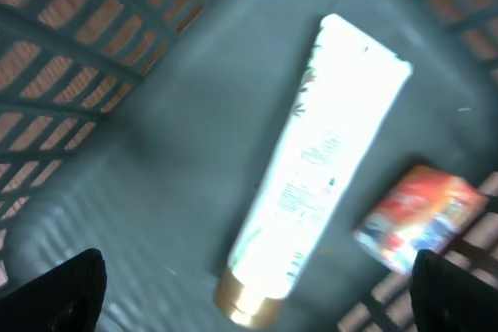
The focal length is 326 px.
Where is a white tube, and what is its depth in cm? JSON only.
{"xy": [318, 162], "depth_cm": 20.6}
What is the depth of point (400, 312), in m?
0.22
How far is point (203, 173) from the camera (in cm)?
24.7
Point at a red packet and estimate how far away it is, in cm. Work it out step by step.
Pixel: (423, 217)
Edge pixels: (377, 259), (457, 177)
Size in the image = √((457 - 377)² + (259 - 177)²) = 115 px
Physical size ≈ 7.3 cm
Distance = focal length · physical size / size in the image = 326 · 7.3 / 115 = 20.7 cm
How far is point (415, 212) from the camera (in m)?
0.21
